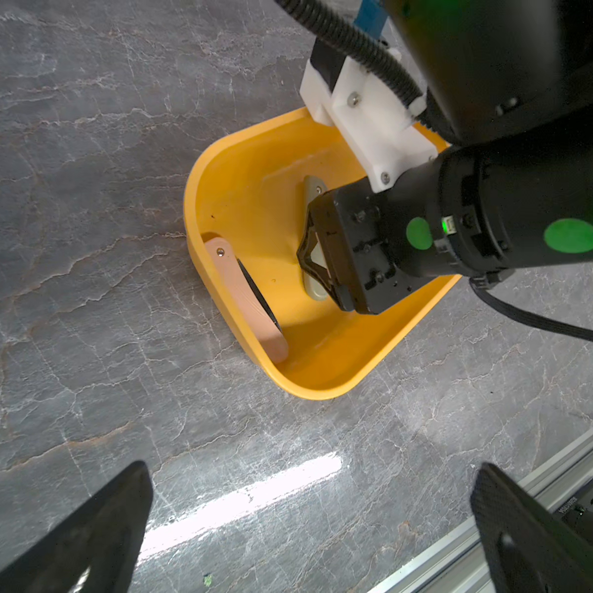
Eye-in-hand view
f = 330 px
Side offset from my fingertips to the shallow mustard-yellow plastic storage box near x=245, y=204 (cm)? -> Just about 4.7 centimetres left.
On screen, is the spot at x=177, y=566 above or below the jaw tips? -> In the shot, the spot at x=177, y=566 is below the jaw tips.
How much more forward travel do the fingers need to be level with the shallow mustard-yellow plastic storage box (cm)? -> Around 20.1 centimetres to go.
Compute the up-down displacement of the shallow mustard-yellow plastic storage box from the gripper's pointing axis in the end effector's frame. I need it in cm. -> 2.8 centimetres up relative to the gripper axis.
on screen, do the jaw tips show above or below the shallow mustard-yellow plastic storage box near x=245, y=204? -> The jaw tips appear below the shallow mustard-yellow plastic storage box near x=245, y=204 in the image.
